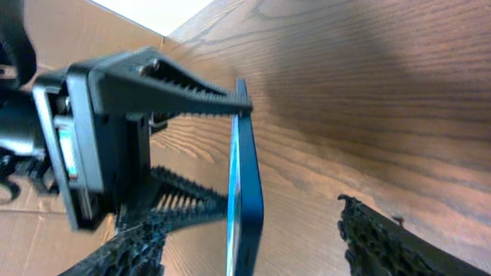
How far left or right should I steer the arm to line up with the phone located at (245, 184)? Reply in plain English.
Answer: The side offset from the fingertips to the phone located at (245, 184) works out to 0.001 metres right.
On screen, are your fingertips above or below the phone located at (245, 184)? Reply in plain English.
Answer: The fingertips appear below the phone located at (245, 184) in the photo.
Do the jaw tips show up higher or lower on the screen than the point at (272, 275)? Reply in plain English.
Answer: The jaw tips are higher in the picture.
